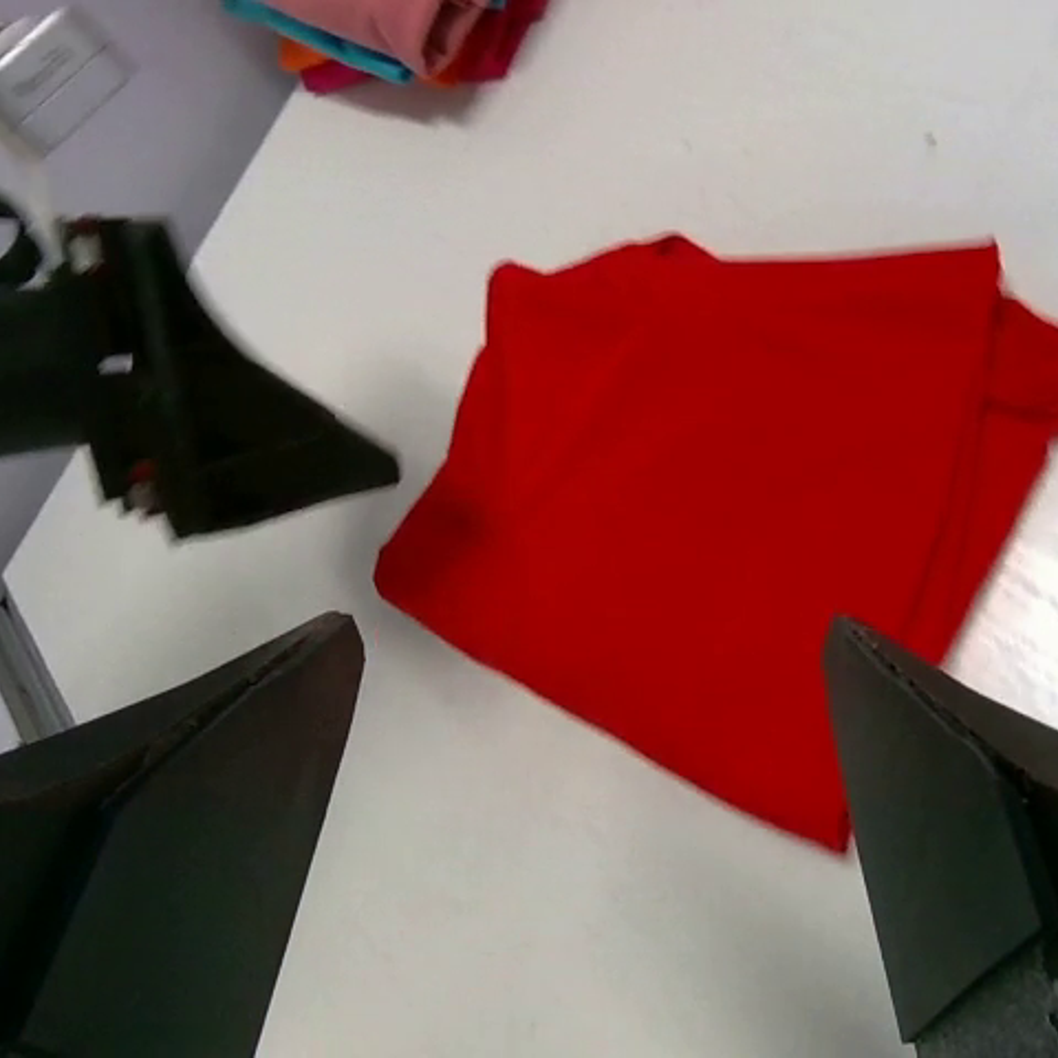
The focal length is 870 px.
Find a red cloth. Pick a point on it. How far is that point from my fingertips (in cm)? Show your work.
Where the fingertips would meet: pixel (590, 638), depth ≈ 14.9 cm
Red cloth: pixel (710, 457), depth ≈ 36.0 cm
Ahead = object depth − fingertip depth = 36.0 − 14.9 = 21.1 cm
Right of the fingertips ≈ 4.1 cm
Down from the fingertips ≈ -5.2 cm
Straight-line distance = √(ahead² + right² + down²) = √(21.1² + 4.1² + (-5.2)²) = 22.1 cm
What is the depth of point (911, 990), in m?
0.106
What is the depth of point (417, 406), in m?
0.483
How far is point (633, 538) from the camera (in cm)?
36.9
